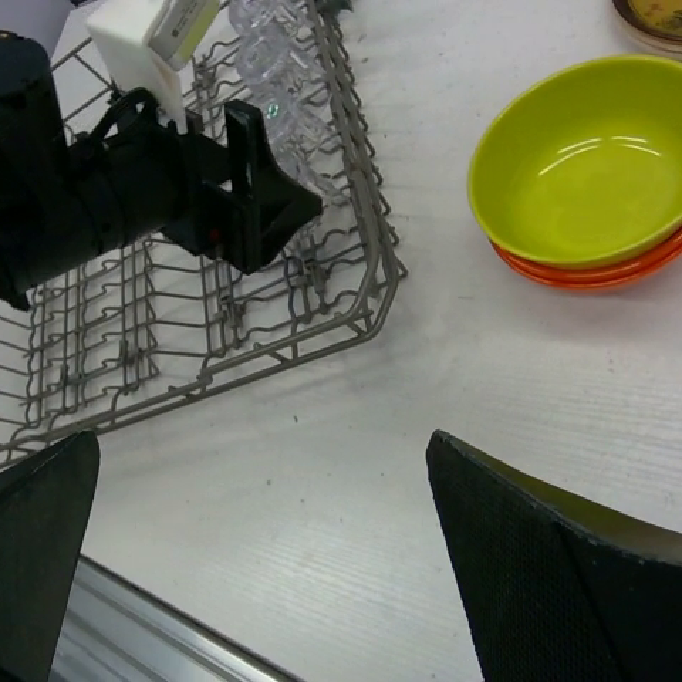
fingertips to the orange bowl at pixel (615, 272) along approach axis (mm) = 119
the orange bowl at pixel (615, 272) lateral side = right
